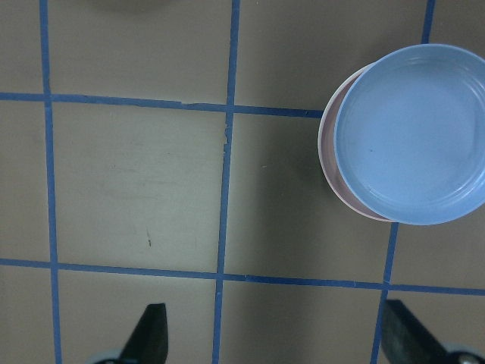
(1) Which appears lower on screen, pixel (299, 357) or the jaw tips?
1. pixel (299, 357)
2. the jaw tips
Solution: 1
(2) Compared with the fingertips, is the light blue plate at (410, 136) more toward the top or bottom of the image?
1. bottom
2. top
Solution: 2
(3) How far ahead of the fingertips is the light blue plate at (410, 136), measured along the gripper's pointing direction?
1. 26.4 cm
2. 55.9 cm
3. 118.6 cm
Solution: 1
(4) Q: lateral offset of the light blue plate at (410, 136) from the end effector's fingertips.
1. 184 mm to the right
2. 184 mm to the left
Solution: 1
